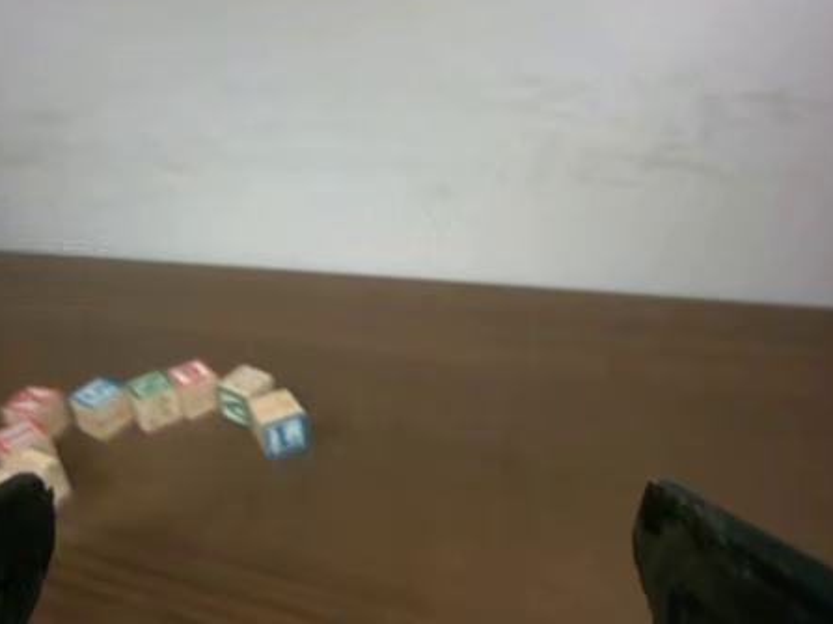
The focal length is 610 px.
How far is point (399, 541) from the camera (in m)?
0.353
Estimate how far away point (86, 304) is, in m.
0.651
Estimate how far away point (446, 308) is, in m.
0.604
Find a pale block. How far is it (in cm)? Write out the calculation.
Pixel: (248, 382)
Opposite edges: (224, 417), (257, 369)
Size in the image = sqrt((257 - 224)^2 + (417 - 369)^2) = 58 px
Physical size ≈ 4.3 cm
Depth = focal length * physical size / size in the image = 610 * 4.3 / 58 = 45.2 cm
